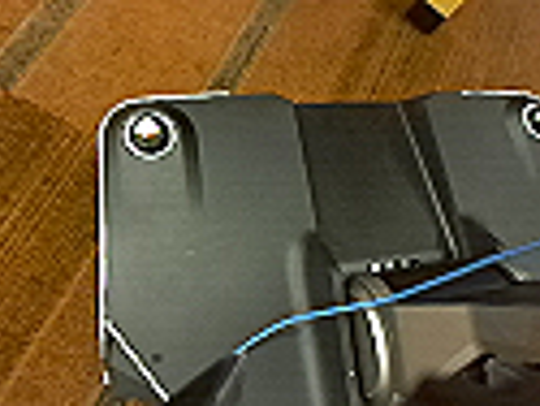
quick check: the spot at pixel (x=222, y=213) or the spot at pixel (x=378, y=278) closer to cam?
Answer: the spot at pixel (x=378, y=278)
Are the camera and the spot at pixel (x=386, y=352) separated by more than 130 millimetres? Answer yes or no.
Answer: yes
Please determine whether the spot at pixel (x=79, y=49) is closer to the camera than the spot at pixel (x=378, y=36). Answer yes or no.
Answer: yes
